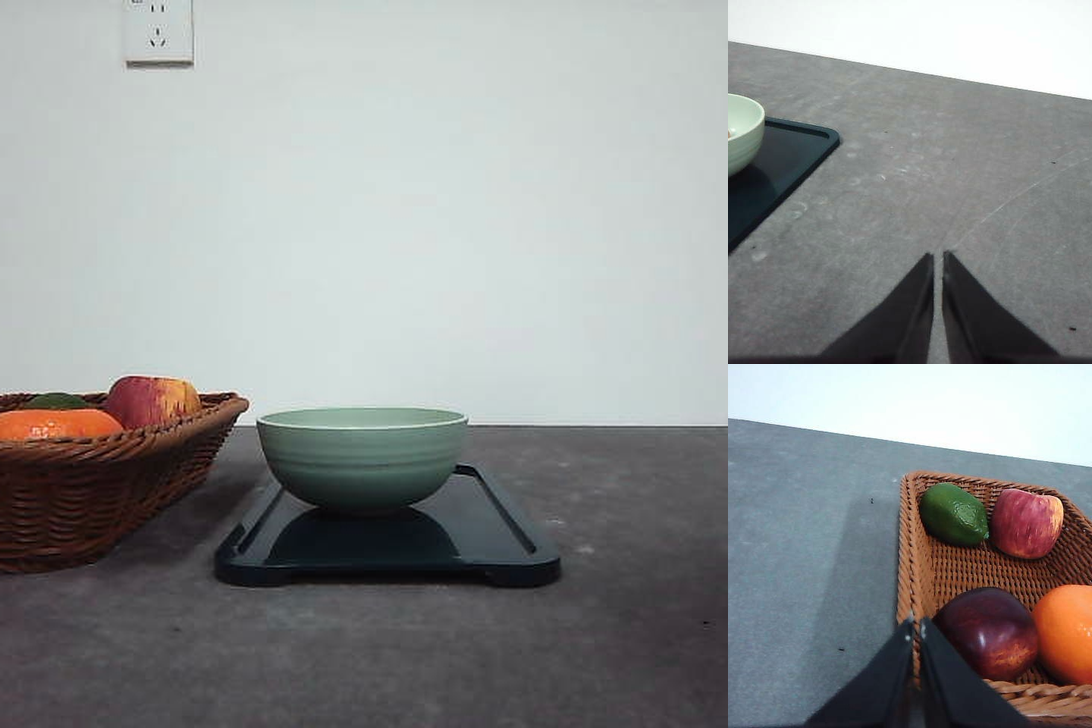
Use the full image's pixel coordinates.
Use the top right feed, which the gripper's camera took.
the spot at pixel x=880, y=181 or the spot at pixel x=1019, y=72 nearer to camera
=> the spot at pixel x=880, y=181
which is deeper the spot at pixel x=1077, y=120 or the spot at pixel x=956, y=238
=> the spot at pixel x=1077, y=120
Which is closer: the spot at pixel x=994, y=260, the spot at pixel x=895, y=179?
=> the spot at pixel x=994, y=260
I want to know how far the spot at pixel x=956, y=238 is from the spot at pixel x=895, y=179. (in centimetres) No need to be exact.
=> 11 cm
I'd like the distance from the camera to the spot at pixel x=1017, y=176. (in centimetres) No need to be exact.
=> 40 cm
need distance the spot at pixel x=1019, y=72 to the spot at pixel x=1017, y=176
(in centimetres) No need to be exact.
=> 35 cm
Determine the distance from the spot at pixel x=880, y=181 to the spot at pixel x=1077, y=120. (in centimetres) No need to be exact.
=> 38 cm
